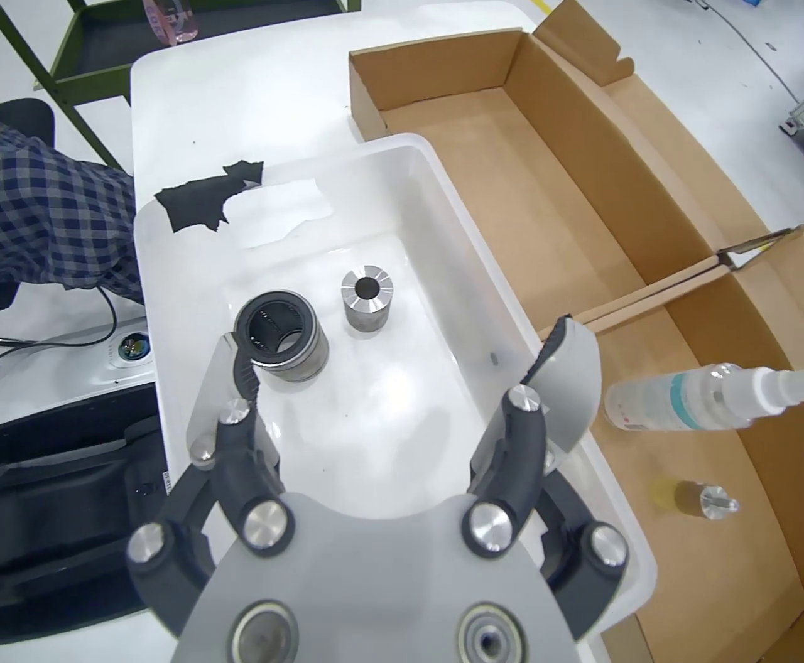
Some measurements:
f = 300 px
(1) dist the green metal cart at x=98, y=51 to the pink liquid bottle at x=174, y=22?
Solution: 19.8 centimetres
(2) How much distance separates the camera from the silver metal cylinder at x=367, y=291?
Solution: 22.2 centimetres
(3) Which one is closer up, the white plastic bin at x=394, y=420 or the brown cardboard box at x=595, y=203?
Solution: The white plastic bin
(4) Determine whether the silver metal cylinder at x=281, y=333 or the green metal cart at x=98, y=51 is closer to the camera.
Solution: The silver metal cylinder
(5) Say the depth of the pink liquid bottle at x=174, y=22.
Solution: 62.9 centimetres
